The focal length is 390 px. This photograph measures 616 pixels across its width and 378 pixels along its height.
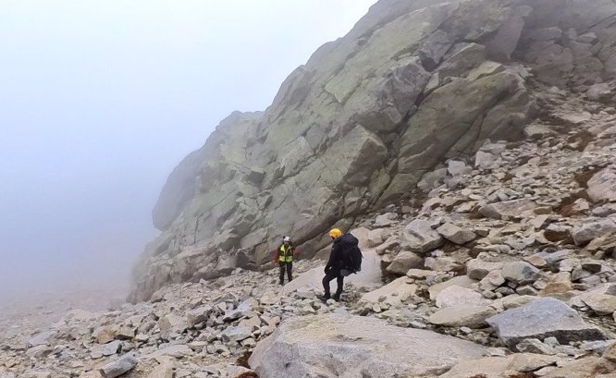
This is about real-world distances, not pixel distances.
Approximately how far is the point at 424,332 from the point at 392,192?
1668 centimetres

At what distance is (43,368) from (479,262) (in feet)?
45.0

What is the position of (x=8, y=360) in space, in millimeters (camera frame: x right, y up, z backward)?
(-10409, -5984, -13493)

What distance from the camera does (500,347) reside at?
23.9 ft

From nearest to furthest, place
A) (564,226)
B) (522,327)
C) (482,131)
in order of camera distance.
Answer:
(522,327) → (564,226) → (482,131)

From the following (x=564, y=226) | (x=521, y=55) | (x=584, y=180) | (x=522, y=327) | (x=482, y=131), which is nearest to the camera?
(x=522, y=327)

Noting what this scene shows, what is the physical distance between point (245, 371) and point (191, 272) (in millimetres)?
19382

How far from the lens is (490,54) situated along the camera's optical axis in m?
28.4

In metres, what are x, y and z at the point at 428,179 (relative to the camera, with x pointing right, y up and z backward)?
(7.48, 0.57, -24.24)

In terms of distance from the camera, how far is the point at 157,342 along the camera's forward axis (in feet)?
42.3

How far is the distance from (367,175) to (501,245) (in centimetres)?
1236

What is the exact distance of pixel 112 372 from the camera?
31.7ft

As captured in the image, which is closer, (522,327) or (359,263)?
(522,327)

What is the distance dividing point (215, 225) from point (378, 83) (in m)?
16.3

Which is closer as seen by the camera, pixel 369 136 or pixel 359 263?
pixel 359 263

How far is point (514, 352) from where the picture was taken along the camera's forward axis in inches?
269

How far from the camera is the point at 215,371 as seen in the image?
9.39 metres

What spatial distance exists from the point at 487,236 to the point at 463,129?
12246mm

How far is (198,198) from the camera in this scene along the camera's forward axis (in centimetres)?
3693

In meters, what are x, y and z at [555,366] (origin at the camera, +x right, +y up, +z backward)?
(3.44, -2.47, -5.46)

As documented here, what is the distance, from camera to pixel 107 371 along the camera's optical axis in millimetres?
9641

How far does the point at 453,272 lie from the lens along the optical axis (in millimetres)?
13039
